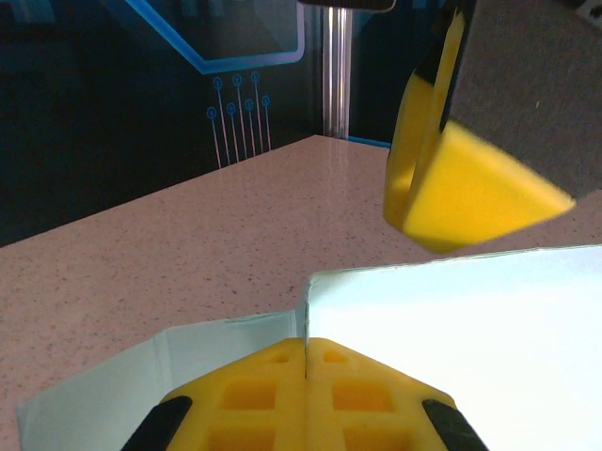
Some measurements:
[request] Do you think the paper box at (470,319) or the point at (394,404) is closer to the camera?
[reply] The point at (394,404).
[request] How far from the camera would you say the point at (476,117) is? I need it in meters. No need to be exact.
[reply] 0.08 m.
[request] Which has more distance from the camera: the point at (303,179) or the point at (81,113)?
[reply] The point at (303,179).
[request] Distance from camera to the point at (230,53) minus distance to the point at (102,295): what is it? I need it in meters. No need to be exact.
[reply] 0.22 m.
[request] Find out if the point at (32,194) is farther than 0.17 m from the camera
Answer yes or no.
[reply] Yes.
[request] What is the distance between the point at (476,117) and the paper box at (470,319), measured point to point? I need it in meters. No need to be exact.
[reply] 0.07 m.
